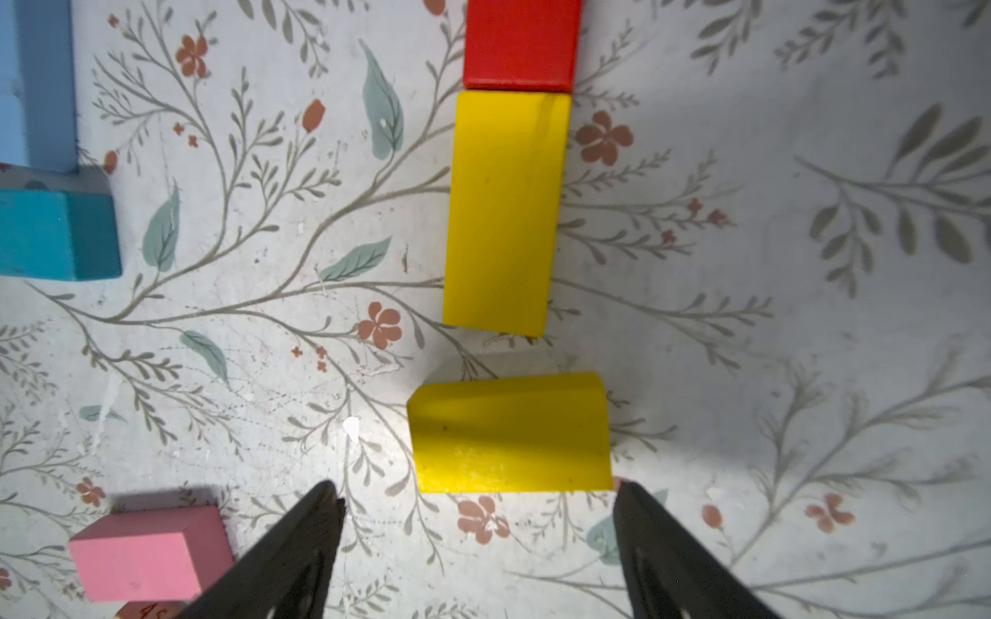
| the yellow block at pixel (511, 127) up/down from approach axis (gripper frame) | up 9 cm |
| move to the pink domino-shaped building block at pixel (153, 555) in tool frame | left 13 cm, down 6 cm, forward 2 cm |
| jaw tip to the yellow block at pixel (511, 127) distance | 9 cm |
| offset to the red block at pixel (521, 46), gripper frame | right 1 cm, up 10 cm, forward 4 cm |
